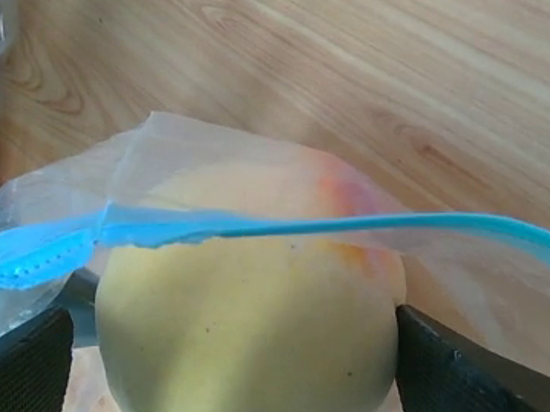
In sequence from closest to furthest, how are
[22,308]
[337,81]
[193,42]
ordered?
[22,308]
[337,81]
[193,42]

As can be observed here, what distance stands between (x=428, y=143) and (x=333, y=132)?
2.9 centimetres

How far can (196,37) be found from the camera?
20.8 centimetres

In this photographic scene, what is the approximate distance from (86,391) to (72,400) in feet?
0.040

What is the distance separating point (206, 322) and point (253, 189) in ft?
0.102

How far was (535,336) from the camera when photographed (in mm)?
152

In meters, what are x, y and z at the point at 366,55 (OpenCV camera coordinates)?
(0.026, -0.043, 0.174)

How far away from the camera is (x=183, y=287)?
0.122 m

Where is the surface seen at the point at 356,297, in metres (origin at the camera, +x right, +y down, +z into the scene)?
(0.017, 0.019, 0.123)

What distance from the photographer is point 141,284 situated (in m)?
0.125

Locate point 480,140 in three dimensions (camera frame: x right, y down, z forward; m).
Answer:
(0.053, -0.017, 0.158)

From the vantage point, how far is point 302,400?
12.0cm

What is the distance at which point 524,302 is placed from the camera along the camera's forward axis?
153 millimetres

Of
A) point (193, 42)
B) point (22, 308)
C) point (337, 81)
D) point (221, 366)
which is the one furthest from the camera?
point (193, 42)

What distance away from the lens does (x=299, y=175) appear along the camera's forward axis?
13.5cm

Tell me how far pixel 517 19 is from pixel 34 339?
136 millimetres

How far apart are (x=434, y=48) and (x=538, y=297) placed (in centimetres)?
7.0

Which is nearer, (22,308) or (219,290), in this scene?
(219,290)

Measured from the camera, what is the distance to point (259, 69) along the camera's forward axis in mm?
194

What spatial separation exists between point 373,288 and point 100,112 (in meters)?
0.153

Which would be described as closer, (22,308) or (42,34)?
(22,308)

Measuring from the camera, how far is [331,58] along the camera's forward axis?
0.592ft
